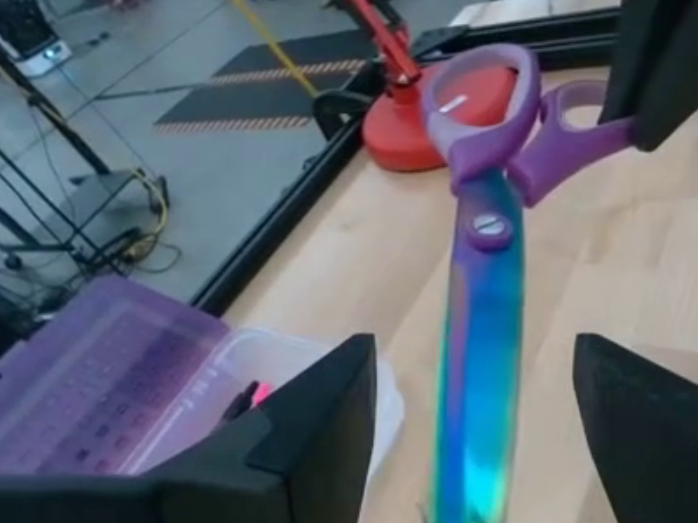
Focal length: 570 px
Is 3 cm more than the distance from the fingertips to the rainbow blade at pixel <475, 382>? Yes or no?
Yes
